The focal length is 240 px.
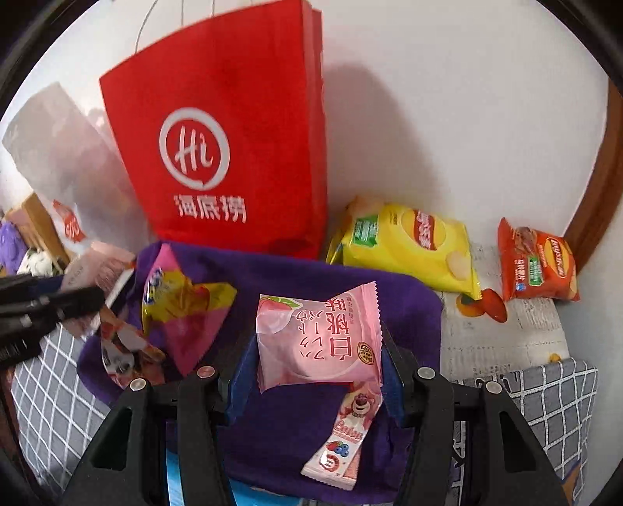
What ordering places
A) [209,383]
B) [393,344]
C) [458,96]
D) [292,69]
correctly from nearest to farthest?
[209,383], [393,344], [292,69], [458,96]

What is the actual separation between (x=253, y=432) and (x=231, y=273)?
0.173 meters

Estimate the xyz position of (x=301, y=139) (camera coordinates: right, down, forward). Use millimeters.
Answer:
(-11, -91, 157)

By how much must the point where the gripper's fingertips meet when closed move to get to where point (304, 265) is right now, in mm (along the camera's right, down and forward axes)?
(-14, -36, 116)

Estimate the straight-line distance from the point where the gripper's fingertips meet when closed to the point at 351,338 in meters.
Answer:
0.031

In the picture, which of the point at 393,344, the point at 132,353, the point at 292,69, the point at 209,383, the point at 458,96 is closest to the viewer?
the point at 209,383

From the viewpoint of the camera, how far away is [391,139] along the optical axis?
0.840ft

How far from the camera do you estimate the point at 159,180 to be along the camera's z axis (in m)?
0.208

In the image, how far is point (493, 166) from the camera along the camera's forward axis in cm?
24.2

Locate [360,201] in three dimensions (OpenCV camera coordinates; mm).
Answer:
(57, -83, 300)

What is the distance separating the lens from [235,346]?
0.093 meters

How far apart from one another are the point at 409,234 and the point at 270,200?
15.8 centimetres

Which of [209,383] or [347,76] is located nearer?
[209,383]

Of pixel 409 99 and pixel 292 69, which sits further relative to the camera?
pixel 409 99

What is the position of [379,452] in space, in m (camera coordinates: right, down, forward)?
(0.048, 0.144, 0.138)

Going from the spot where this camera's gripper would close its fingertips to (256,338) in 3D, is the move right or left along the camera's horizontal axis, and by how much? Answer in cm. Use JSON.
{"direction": "left", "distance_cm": 2.9}

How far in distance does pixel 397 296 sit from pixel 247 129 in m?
0.202

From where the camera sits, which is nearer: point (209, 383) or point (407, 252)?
point (209, 383)

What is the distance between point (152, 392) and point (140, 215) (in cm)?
31.0

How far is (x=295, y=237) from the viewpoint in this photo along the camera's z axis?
0.759ft

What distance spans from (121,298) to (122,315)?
20mm

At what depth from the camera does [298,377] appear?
97 mm

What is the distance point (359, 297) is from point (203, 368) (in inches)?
3.04

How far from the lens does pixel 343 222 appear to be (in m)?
0.281

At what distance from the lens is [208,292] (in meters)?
0.214

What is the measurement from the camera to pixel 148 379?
15.4 centimetres

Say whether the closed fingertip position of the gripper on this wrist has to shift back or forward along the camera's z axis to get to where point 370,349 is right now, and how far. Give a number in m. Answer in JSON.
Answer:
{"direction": "back", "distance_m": 0.030}
